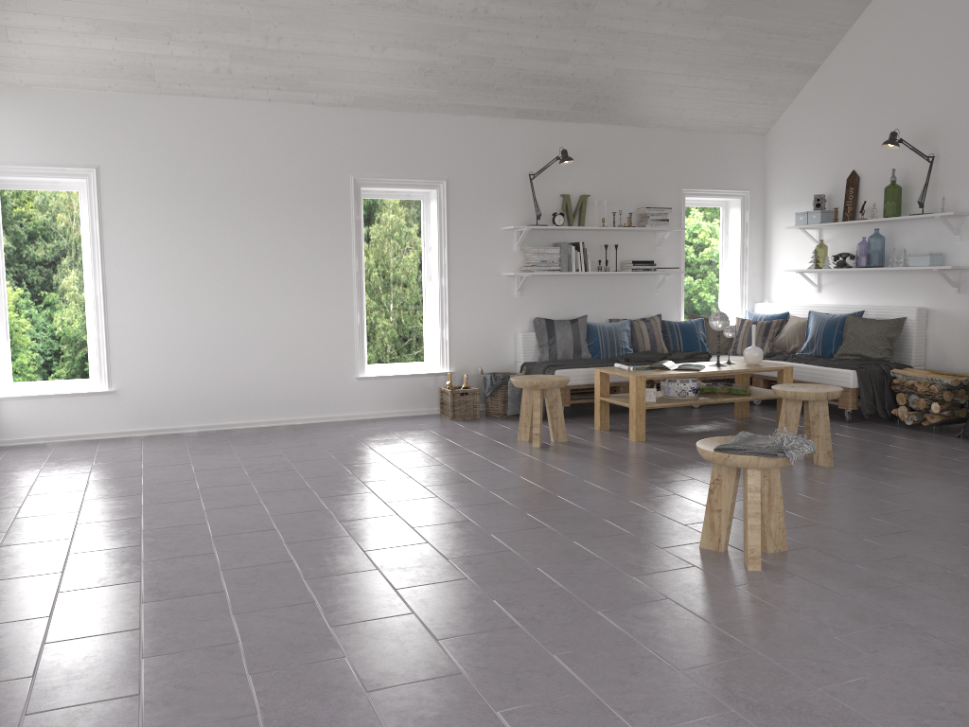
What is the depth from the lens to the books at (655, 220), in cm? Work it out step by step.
Opposite edges: (637, 221), (668, 221)
Real size across the line of sight ~ 29.7 cm
Size in pixels = 668 - 637 = 31 px
Focal length ~ 840 px
Distance from the camera = focal length * real size / size in pixels = 840 * 29.7 / 31 = 804.8 cm
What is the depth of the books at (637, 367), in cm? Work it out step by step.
Opposite edges: (614, 365), (660, 367)
Real size across the line of sight ~ 36.4 cm
Size in pixels = sqrt((660 - 614)**2 + (367 - 365)**2) = 46 px
Distance from the camera = focal length * real size / size in pixels = 840 * 36.4 / 46 = 664.7 cm
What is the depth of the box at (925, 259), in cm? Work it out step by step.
Opposite edges: (907, 260), (943, 259)
Real size across the line of sight ~ 28.7 cm
Size in pixels = sqrt((943 - 907)**2 + (260 - 259)**2) = 36 px
Distance from the camera = focal length * real size / size in pixels = 840 * 28.7 / 36 = 669.7 cm
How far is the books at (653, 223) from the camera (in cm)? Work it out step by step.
Opposite edges: (637, 223), (669, 223)
Real size across the line of sight ~ 30.1 cm
Size in pixels = 669 - 637 = 32 px
Distance from the camera = focal length * real size / size in pixels = 840 * 30.1 / 32 = 790.1 cm
